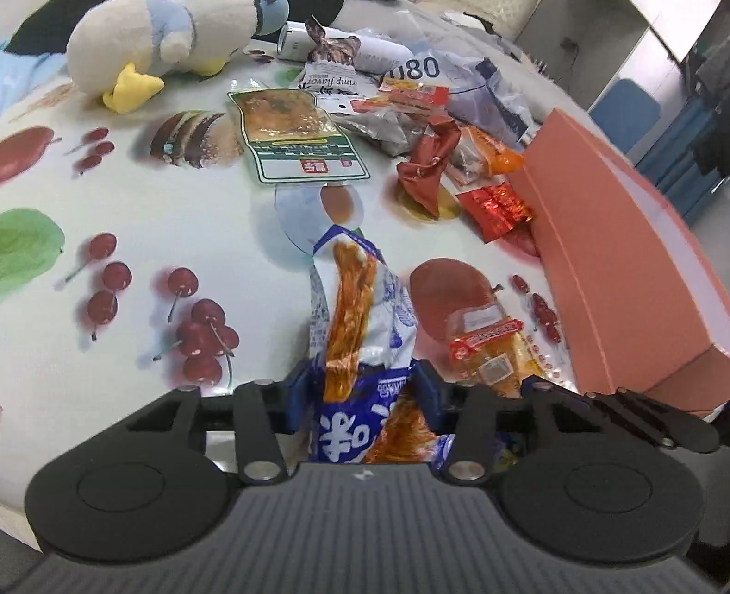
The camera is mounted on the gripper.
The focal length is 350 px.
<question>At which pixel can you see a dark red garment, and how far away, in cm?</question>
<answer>I can't find the dark red garment in this picture.</answer>
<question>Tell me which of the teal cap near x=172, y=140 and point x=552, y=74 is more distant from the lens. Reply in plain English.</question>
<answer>This image doesn't seem to have a teal cap in it.</answer>
